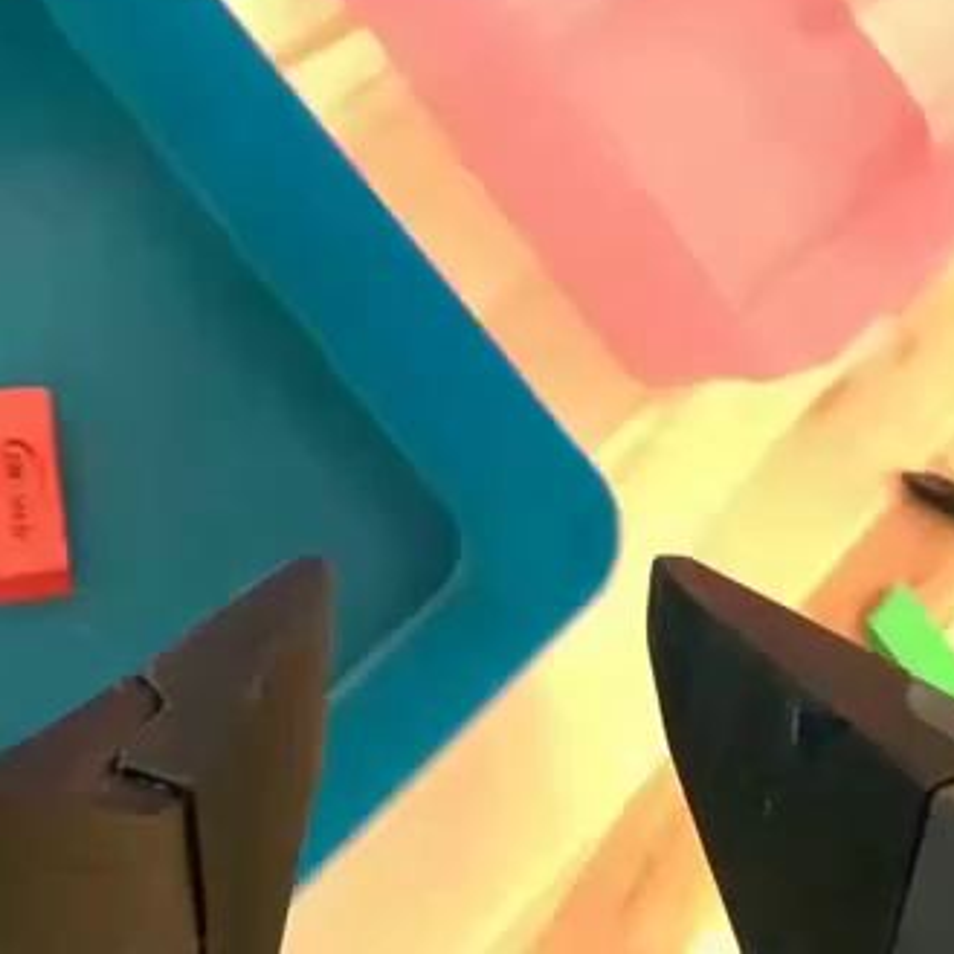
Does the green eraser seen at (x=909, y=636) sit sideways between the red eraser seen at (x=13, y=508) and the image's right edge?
Yes.
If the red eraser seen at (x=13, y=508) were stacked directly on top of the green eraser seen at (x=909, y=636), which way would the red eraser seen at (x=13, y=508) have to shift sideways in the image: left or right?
Right.
